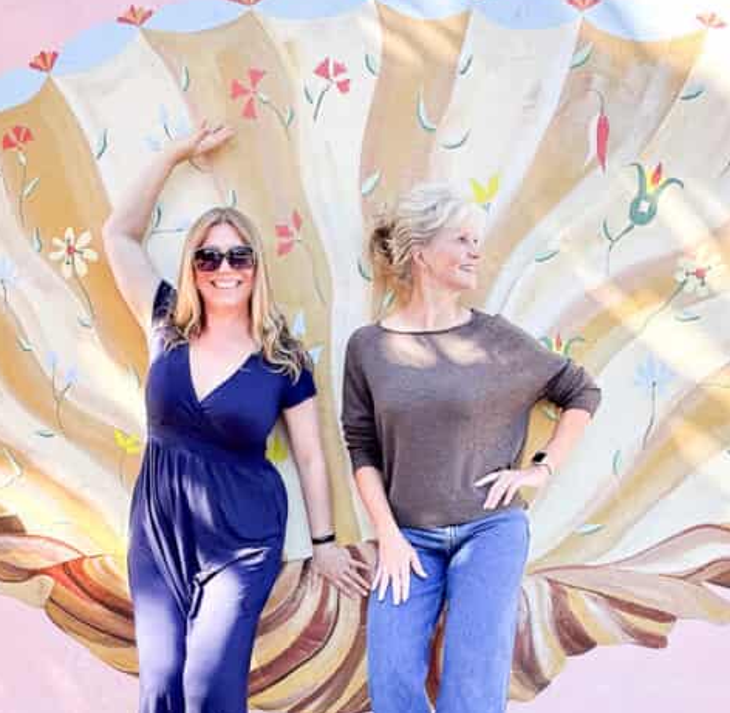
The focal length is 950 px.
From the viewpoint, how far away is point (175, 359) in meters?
2.77

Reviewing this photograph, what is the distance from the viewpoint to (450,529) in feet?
9.18

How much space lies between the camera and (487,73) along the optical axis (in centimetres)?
285

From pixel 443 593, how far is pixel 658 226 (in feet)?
4.14

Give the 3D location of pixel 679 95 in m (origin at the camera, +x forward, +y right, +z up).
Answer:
(2.85, 0.95, 0.80)

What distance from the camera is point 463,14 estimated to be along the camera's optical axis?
9.25ft

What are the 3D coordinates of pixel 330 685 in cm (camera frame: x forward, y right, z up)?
(324, -12, -103)

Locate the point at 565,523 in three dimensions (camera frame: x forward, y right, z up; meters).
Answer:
(3.12, 0.62, -0.50)

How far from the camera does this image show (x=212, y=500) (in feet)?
9.29

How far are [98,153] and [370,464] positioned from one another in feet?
4.21

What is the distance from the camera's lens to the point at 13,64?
2.89 meters

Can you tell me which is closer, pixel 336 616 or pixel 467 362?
pixel 467 362

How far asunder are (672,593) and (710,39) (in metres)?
1.70

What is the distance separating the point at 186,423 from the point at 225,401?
0.14 meters

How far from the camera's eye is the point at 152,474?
289 centimetres

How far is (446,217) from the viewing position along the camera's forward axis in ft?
8.59

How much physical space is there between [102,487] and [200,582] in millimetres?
513

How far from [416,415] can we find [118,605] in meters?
1.25

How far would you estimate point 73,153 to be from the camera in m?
2.93
